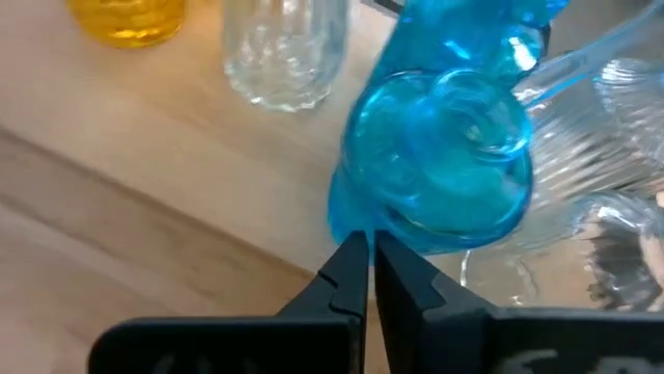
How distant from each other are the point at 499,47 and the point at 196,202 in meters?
0.156

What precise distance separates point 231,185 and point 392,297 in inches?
4.85

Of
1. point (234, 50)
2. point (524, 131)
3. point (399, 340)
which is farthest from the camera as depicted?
point (234, 50)

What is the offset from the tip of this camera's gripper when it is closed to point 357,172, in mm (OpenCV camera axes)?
(-4, -24, 14)

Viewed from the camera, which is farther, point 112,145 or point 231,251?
point 231,251

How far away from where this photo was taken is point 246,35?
180 millimetres

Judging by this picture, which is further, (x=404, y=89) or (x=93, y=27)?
(x=93, y=27)

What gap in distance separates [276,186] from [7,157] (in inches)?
6.39

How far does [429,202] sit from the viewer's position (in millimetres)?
120

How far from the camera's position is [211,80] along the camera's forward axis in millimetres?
197

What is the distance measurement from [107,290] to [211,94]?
12.2 centimetres

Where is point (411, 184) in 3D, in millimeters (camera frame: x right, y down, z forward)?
(26, -1, 121)

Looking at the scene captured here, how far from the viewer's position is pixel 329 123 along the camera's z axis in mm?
204

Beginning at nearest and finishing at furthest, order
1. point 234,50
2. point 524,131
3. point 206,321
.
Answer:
1. point 206,321
2. point 524,131
3. point 234,50

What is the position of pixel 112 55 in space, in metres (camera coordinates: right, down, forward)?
(-0.127, -0.074, 0.188)

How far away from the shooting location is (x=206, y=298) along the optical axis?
192mm

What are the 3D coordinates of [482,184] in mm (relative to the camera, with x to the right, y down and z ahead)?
(52, -1, 120)

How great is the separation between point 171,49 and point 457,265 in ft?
0.677

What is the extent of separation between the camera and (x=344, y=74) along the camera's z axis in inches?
8.74

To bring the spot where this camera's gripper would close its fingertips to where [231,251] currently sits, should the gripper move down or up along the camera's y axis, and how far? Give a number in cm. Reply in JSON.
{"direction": "down", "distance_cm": 2.1}

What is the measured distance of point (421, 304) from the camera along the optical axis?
61 millimetres

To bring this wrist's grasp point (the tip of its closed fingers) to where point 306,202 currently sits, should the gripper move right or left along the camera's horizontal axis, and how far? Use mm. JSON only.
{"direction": "left", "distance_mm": 28}

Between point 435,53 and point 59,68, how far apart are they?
0.634ft

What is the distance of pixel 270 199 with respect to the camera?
0.583 feet

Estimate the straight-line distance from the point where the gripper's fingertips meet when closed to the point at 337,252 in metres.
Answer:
0.026

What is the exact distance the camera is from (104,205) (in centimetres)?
19.8

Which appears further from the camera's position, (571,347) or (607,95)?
(607,95)
